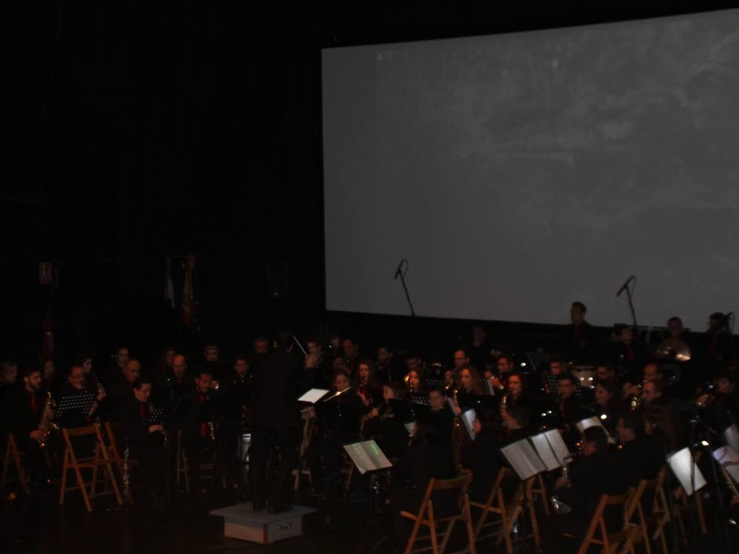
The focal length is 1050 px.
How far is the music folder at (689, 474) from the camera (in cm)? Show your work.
Edges: (675, 451), (696, 492)
True size ≈ 32.8 cm
Size in pixels = √((696 − 675)² + (492 − 451)²) = 46 px
Distance = focal length × true size / size in pixels = 1050 × 32.8 / 46 = 748.7 cm
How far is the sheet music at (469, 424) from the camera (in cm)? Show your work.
Edges: (467, 409), (473, 439)
True size ≈ 27.1 cm
Size in pixels = √((473 − 467)² + (439 − 409)²) = 31 px
Distance = focal length × true size / size in pixels = 1050 × 27.1 / 31 = 917.9 cm
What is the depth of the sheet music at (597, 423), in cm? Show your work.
Edges: (575, 426), (614, 439)
True size ≈ 32.8 cm
Size in pixels = √((614 − 575)² + (439 − 426)²) = 41 px
Distance = focal length × true size / size in pixels = 1050 × 32.8 / 41 = 840.0 cm
